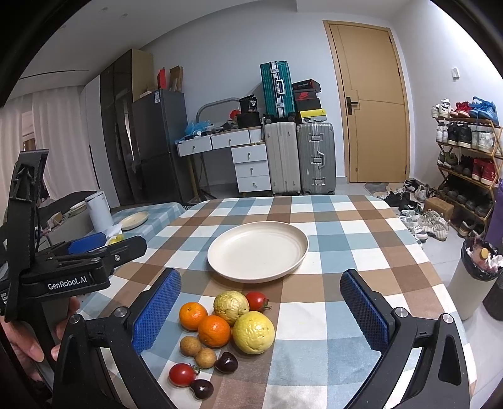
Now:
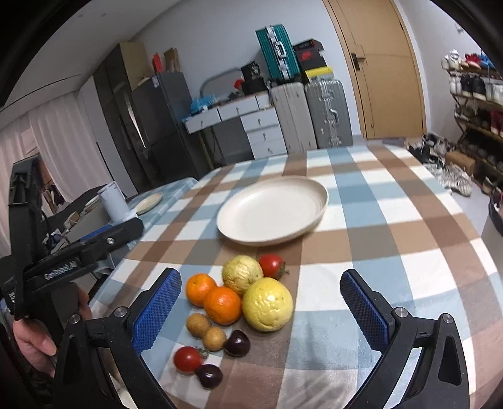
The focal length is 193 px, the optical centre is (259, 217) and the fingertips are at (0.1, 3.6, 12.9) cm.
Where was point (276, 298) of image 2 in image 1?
[262, 328]
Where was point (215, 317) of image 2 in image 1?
[208, 340]
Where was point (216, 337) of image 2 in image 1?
[209, 356]
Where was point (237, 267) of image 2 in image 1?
[229, 300]
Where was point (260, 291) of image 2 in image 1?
[250, 321]
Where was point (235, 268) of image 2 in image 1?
[227, 301]
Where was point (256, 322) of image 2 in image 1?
[245, 346]
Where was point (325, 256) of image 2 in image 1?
[301, 296]
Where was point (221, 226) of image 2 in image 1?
[211, 260]
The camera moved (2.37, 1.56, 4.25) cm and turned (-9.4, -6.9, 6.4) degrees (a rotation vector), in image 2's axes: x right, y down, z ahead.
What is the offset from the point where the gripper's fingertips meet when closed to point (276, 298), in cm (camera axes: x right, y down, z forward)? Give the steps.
Same point in image 1: (262, 328)
Lens distortion: noticeable, but triangulation still works here
With the camera's turn undone = (262, 328) rotated by (9.4, 6.9, -6.4) degrees = (294, 288)
Disparity in x = 294 - 276 = 18 px
Pixels from centre = 294 - 259 = 35 px
Depth = (focal length * move right - pixels from centre * move ahead) / disparity = (193 * 2.37 - 35 * 4.25) / 18 = (457.41 - 148.75) / 18 = 308.66 / 18 = 17.1 cm
Right of the camera ~ 1.5 cm
Down from the camera ~ 7.7 cm
Offset = (right, down, depth) - fingertips = (1.5, 7.7, 17.1) - (0.1, 3.6, 12.9) = (1.4, 4.1, 4.2) cm
Between the fingers? no
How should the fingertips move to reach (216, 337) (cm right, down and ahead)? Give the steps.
Same point in image 1: (209, 356)
Lens distortion: noticeable, but triangulation still works here
With the camera's turn undone = (209, 356) rotated by (9.4, 6.9, -6.4) degrees = (249, 314)
Disparity in x = 249 - 216 = 33 px
Pixels from centre = 249 - 259 = -10 px
Depth = (focal length * move right - pixels from centre * move ahead) / disparity = (193 * 2.37 - (-10) * 4.25) / 33 = (457.41 - (-42.5)) / 33 = 499.91 / 33 = 15.1 cm
Right of the camera ~ -4.1 cm
Down from the camera ~ 11.1 cm
Offset = (right, down, depth) - fingertips = (-4.1, 11.1, 15.1) - (0.1, 3.6, 12.9) = (-4.2, 7.5, 2.2) cm
Between the fingers? no
